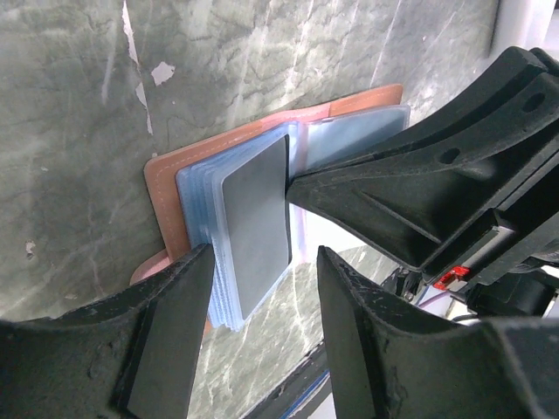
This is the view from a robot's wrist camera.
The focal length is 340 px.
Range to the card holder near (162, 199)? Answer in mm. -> ~134 millimeters
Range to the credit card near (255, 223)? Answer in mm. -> ~165 millimeters
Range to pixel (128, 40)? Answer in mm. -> ~107 millimeters
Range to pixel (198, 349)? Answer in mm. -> ~121 millimeters
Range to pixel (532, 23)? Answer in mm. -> ~290 millimeters
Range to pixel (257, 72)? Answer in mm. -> ~148 millimeters
